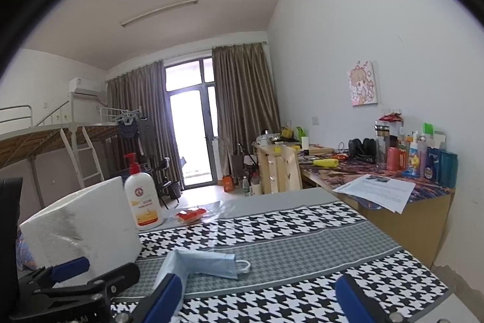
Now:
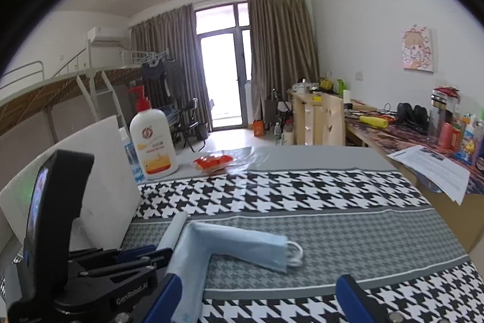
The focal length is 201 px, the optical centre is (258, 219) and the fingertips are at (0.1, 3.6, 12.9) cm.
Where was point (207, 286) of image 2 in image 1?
[187, 292]
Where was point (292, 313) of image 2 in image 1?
[234, 301]
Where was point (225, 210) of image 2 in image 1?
[204, 246]
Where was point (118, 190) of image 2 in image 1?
[124, 235]
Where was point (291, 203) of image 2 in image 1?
[251, 237]
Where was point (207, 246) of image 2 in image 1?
[186, 265]
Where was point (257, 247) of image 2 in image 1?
[217, 262]
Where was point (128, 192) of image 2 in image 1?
[130, 236]
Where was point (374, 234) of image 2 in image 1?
[312, 247]
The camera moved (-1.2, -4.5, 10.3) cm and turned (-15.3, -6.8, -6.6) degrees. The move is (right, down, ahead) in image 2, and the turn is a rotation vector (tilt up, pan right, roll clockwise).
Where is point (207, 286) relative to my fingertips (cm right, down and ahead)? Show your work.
Same point in image 1: (187, 292)
Lens distortion: significant, but it mostly cancels in the depth
With the camera's turn undone = (187, 292) rotated by (15.3, 6.8, 6.6) degrees = (212, 228)
Disparity in y = 228 - 286 = -58 px
Pixels from centre = 228 - 219 = 9 px
Depth = (focal length * move down - pixels from centre * move ahead) / disparity = (201 * (-4.5) - 9 * 10.3) / (-58) = (-904.5 - 92.7) / (-58) = -997.2 / (-58) = 17.2 cm
Right of the camera: about -4.7 cm
Down from the camera: about 6.1 cm
From the fingertips = (right, down, depth) - fingertips = (-4.7, 6.1, 17.2) - (0.1, 3.6, 12.9) = (-4.8, 2.5, 4.3) cm
Between the fingers? no
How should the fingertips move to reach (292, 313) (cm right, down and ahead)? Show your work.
Same point in image 1: (234, 301)
Lens distortion: small
With the camera's turn undone = (234, 301) rotated by (15.3, 6.8, 6.6) degrees = (253, 241)
Disparity in y = 241 - 313 = -72 px
Pixels from centre = 241 - 219 = 22 px
Depth = (focal length * move down - pixels from centre * move ahead) / disparity = (201 * (-4.5) - 22 * 10.3) / (-72) = (-904.5 - 226.6) / (-72) = -1131.1 / (-72) = 15.7 cm
Right of the camera: about 2.9 cm
Down from the camera: about 8.0 cm
From the fingertips = (right, down, depth) - fingertips = (2.9, 8.0, 15.7) - (0.1, 3.6, 12.9) = (2.8, 4.4, 2.8) cm
Between the fingers? no
